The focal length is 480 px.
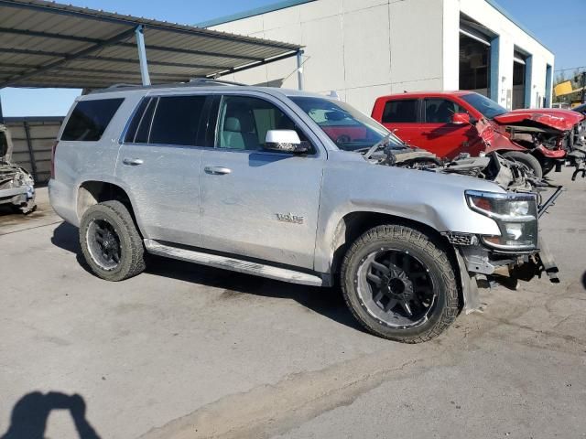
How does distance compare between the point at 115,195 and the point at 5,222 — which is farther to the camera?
the point at 5,222

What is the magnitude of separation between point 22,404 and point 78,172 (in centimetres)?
299

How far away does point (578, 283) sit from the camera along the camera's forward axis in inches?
184

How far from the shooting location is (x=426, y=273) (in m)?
3.48

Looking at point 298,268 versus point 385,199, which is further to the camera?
point 298,268

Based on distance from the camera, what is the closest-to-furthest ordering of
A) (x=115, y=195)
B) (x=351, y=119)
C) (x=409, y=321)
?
1. (x=409, y=321)
2. (x=351, y=119)
3. (x=115, y=195)

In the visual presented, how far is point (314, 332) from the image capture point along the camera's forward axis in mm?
3898

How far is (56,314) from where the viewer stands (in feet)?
14.7

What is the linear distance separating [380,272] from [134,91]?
11.1 feet

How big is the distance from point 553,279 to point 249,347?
2.43 meters

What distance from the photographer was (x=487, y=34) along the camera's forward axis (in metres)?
20.1

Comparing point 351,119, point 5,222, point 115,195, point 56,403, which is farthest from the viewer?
point 5,222

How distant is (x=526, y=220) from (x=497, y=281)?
1100 millimetres

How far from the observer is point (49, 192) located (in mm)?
5820

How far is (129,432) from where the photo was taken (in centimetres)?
274

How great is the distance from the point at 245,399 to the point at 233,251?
158 cm

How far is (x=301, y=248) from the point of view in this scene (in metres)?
3.89

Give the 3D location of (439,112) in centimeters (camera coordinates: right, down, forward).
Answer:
(298, -220, 973)

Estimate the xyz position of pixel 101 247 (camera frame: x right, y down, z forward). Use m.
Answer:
(-2.17, 0.32, 5.40)

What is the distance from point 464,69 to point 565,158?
2299 cm

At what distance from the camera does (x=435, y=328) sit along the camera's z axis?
11.3ft

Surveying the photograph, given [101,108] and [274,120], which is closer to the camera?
[274,120]

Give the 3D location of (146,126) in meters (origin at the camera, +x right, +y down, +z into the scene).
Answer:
(-1.52, -0.96, 4.94)
